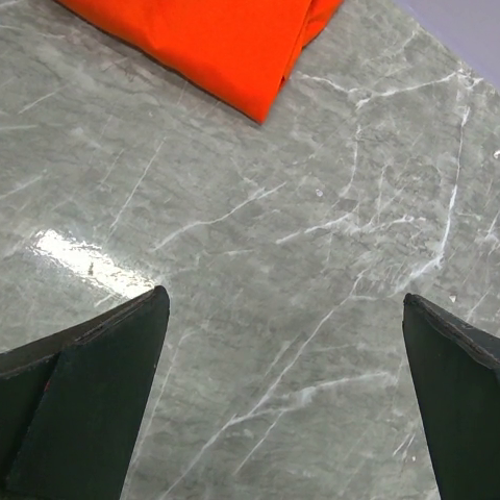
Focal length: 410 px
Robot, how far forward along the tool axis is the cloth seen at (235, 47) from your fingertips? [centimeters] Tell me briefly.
Approximately 26.8cm.
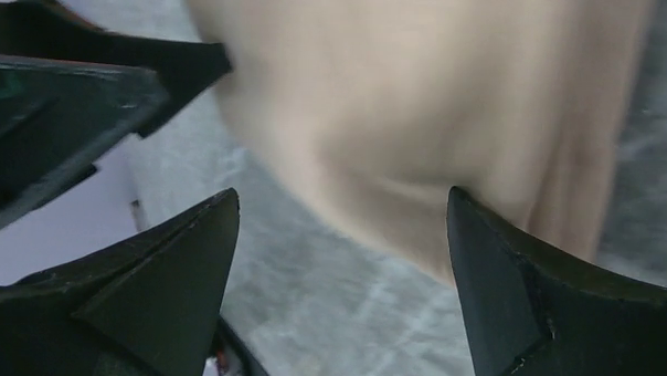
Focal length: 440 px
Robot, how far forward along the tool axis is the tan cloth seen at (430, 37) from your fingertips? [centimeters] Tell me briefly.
Approximately 3.1cm.
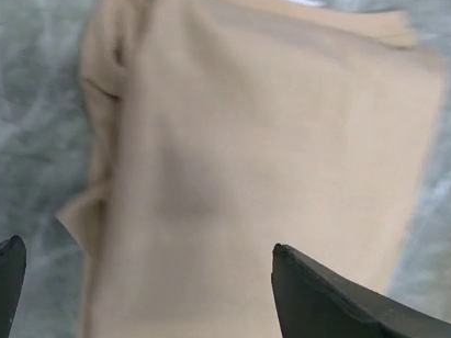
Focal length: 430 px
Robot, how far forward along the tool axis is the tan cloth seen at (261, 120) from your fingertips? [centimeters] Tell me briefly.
Approximately 8.2cm.
